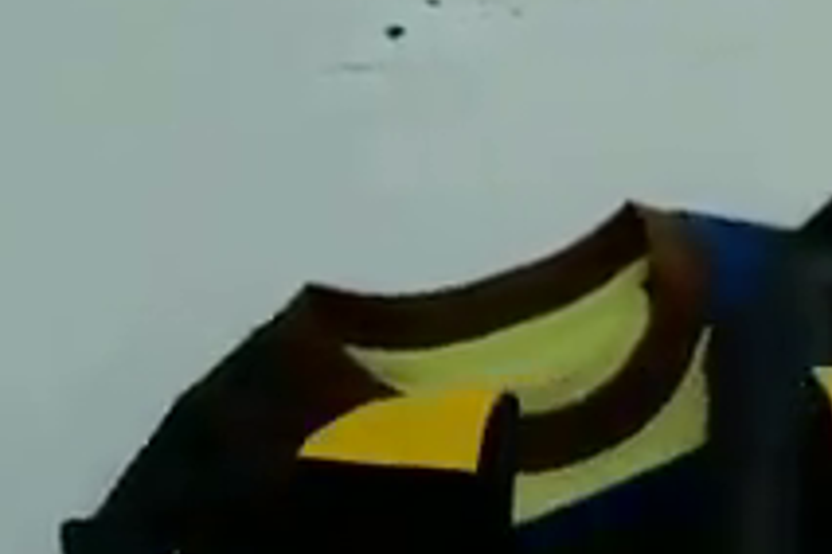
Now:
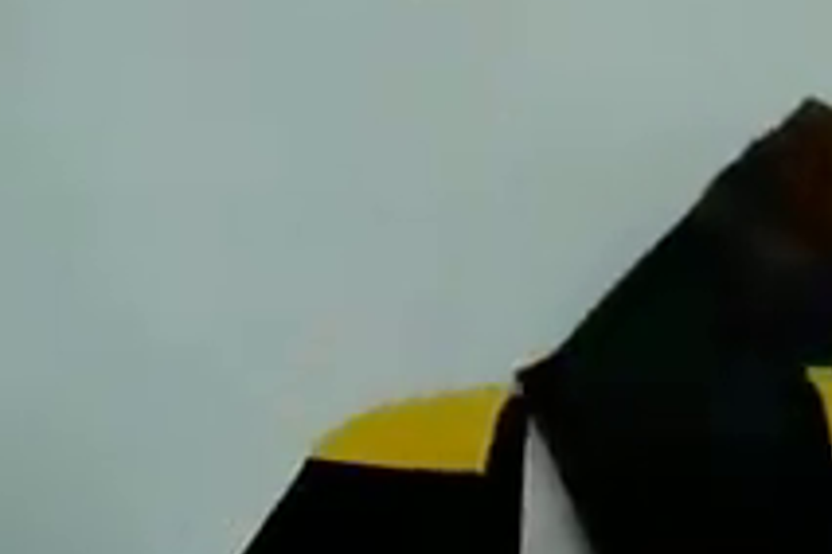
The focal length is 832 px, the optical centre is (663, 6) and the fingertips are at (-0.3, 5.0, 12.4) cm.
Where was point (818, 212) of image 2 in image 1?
[321, 392]
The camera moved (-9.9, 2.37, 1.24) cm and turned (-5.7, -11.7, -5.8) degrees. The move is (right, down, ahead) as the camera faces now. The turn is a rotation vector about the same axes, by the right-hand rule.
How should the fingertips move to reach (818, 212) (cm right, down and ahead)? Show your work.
Same point in image 1: (321, 392)
Lens distortion: too large to triangulate
Depth ~ 20.8 cm
Right of the camera ~ 4.0 cm
Down from the camera ~ 5.3 cm
From the fingertips = (right, down, depth) - fingertips = (4.0, 5.3, 20.8) - (-0.3, 5.0, 12.4) = (4.3, 0.3, 8.4) cm
Would closing now pinch that exact spot? no
